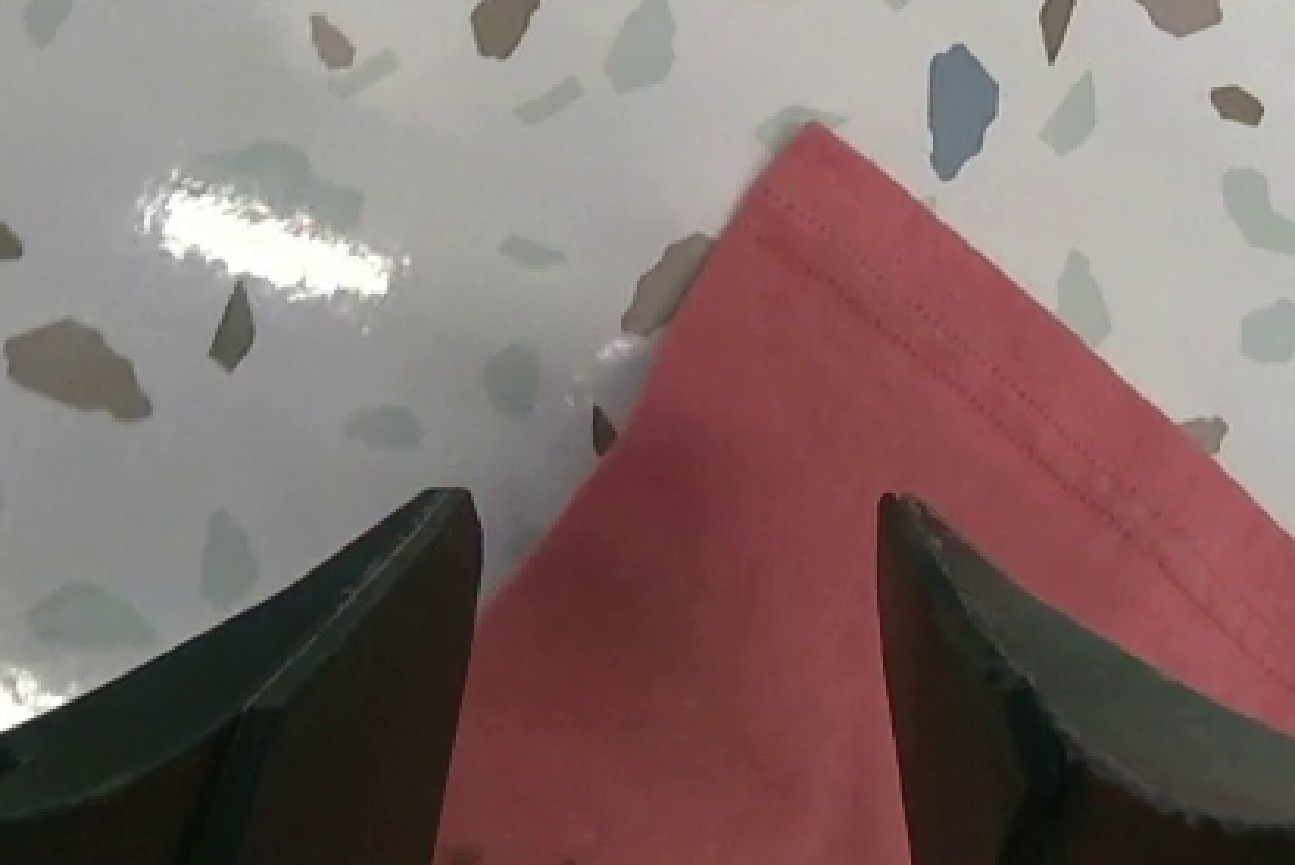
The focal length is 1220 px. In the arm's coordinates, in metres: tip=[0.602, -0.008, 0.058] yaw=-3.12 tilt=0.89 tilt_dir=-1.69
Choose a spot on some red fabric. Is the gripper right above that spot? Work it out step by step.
Red fabric: pixel (675, 850)
Spot straight below the gripper: (638, 483)
Error right in the picture ≈ 0.007 m
Error up in the picture ≈ -0.057 m
Picture right, in the arm's axes = (cos(yaw), sin(yaw)) = (cos(-3.12), sin(-3.12)) = (-1.000, -0.022)
Picture up, in the arm's axes = (-sin(yaw), cos(yaw)) = (0.022, -1.000)
Move = error right × picture right + error up × picture up = 0.007 × (-1.000, -0.022) + (-0.057) × (0.022, -1.000) = (-0.008, 0.057) m
New position = tip + move = (0.602, -0.008) + (-0.008, 0.057) = (0.594, 0.049) m
Distance to move = √((-0.008)² + 0.057²) = 0.058 m
Lined up (within 0.02 m)? 0.058 ≥ 0.02, so no
